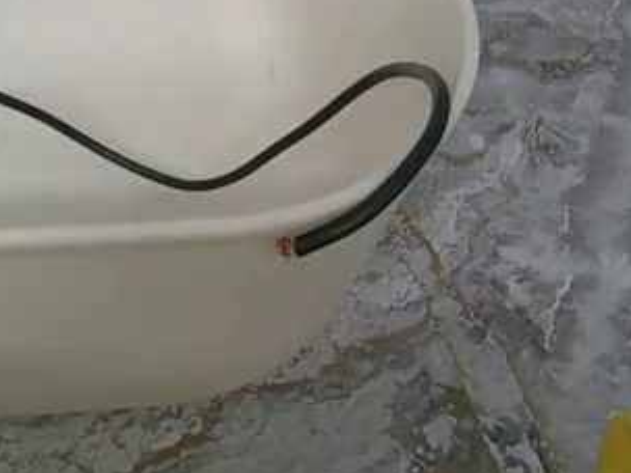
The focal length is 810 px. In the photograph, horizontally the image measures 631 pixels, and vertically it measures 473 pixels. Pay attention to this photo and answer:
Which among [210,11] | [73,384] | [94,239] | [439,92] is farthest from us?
[210,11]

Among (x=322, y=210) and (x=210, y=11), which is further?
(x=210, y=11)

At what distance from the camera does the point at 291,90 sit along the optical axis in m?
0.21

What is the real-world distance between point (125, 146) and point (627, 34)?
0.17m

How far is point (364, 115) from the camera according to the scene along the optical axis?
0.507 ft

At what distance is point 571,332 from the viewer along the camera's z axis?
0.651 ft

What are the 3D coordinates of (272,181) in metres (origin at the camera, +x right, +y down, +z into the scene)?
(-0.010, -0.013, 0.193)

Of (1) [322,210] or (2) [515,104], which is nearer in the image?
(1) [322,210]

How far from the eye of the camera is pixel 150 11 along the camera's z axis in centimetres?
23.3

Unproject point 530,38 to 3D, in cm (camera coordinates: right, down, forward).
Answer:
(6.6, -6.2, 26.0)

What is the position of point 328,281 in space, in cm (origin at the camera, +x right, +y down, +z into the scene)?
(0.2, 0.7, 12.7)

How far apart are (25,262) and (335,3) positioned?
4.51 inches

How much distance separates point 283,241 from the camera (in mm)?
106

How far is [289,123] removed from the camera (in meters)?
0.21

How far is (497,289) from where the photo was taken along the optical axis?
201 millimetres

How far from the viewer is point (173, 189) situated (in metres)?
0.19

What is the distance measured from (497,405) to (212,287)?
3.56 inches

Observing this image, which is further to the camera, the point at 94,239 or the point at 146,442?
the point at 146,442

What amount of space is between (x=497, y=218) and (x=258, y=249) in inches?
4.70

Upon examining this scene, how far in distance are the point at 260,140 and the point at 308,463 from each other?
0.08 metres

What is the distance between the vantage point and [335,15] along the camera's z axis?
0.621 ft

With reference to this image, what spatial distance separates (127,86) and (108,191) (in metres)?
0.04

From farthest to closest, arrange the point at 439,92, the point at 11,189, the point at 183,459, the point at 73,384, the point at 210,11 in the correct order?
the point at 210,11
the point at 11,189
the point at 183,459
the point at 73,384
the point at 439,92
